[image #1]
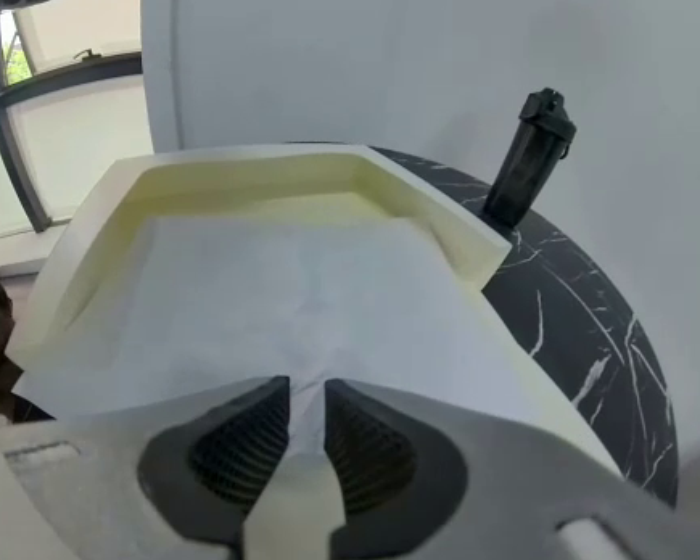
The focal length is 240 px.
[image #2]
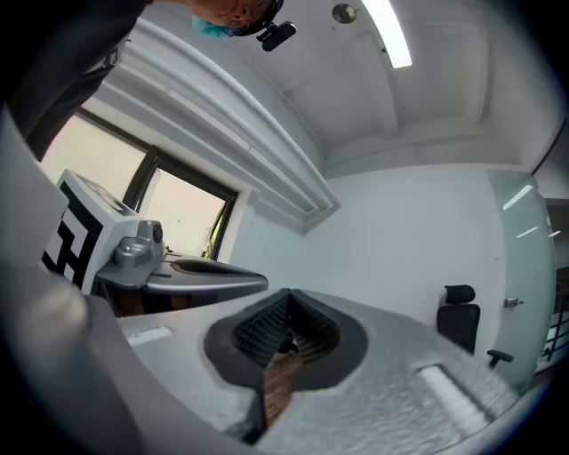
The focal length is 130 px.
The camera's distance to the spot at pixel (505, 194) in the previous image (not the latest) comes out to 37 cm.
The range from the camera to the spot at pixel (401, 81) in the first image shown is 82 cm.
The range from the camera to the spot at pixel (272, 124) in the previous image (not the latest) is 83 cm.
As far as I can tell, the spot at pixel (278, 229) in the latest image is 164 cm from the camera.
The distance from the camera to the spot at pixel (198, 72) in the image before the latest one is 59 cm.
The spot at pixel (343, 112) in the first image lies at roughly 88 cm from the camera.
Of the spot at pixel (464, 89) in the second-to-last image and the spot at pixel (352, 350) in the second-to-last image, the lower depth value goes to the spot at pixel (352, 350) in the second-to-last image.
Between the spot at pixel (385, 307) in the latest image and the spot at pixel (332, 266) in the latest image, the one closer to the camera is the spot at pixel (385, 307) in the latest image.
